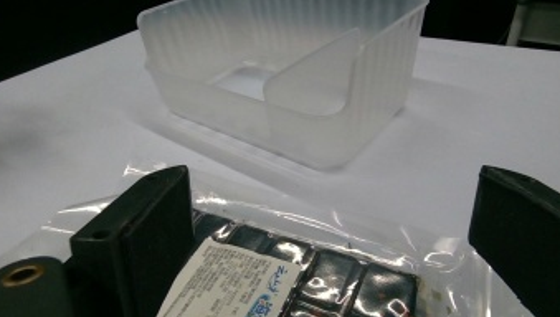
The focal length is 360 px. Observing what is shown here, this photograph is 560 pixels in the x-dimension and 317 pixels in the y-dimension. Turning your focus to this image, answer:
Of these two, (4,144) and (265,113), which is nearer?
(265,113)

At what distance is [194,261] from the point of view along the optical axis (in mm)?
191

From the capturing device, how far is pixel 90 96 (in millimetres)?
433

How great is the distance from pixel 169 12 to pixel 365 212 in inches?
10.64

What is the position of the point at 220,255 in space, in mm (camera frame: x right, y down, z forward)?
(-32, 52, 192)

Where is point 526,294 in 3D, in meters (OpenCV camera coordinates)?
(0.056, 0.031, 0.077)

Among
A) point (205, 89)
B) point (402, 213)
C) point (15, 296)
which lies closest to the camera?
point (15, 296)

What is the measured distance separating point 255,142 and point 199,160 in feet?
0.16

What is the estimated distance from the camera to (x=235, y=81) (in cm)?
40.8

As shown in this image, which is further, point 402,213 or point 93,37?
point 93,37

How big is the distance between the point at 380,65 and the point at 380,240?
0.11 meters

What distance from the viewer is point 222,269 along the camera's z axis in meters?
0.18

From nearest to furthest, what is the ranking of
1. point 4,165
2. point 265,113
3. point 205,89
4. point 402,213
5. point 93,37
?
point 402,213 < point 265,113 < point 205,89 < point 4,165 < point 93,37

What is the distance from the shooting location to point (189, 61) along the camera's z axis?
15.08 inches

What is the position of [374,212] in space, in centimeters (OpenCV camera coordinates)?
(6.0, 3.4, 22.5)

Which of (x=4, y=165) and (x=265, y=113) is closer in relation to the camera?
(x=265, y=113)

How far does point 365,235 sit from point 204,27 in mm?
287

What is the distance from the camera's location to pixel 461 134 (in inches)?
10.85

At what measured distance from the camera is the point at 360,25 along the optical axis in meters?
0.32

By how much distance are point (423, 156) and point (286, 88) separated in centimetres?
11.4

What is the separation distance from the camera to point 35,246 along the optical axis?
0.737 ft

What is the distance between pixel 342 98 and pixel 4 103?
407mm

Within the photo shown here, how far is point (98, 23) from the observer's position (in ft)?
4.19
